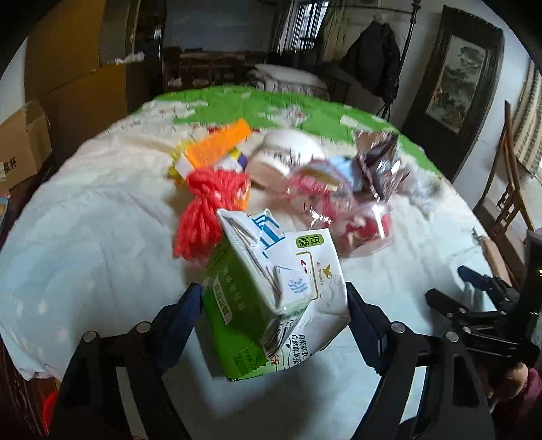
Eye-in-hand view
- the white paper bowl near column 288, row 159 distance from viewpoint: 197 mm.
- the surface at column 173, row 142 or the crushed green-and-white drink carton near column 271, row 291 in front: The crushed green-and-white drink carton near column 271, row 291.
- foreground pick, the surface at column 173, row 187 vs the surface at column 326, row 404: The surface at column 326, row 404.
